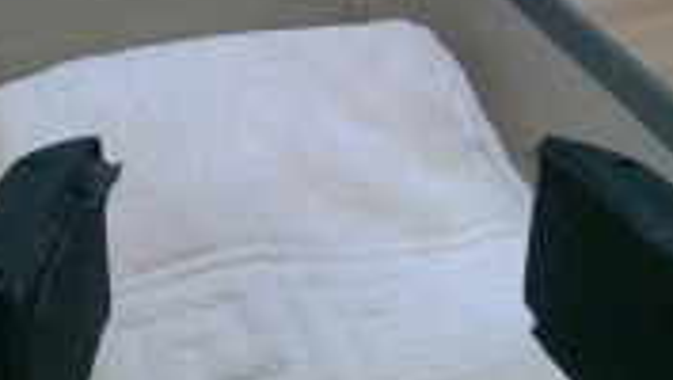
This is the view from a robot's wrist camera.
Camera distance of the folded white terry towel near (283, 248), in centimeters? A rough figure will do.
~21 centimeters
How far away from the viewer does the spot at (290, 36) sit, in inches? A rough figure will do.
~11 inches
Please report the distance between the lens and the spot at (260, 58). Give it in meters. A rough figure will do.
~0.26 meters
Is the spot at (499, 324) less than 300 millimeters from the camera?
yes
